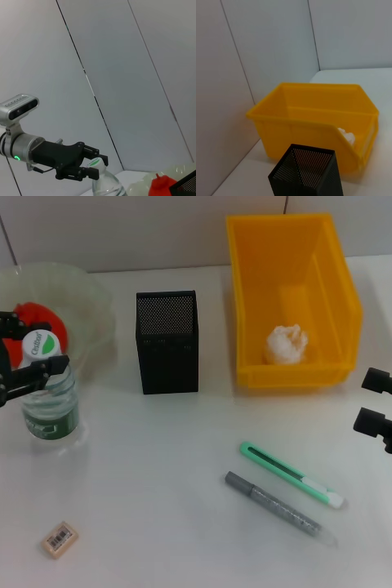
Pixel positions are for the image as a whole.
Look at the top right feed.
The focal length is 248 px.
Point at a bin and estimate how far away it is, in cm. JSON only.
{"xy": [317, 122], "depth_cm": 39.9}
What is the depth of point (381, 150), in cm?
48.0
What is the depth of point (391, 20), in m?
0.739
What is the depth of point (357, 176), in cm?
43.7
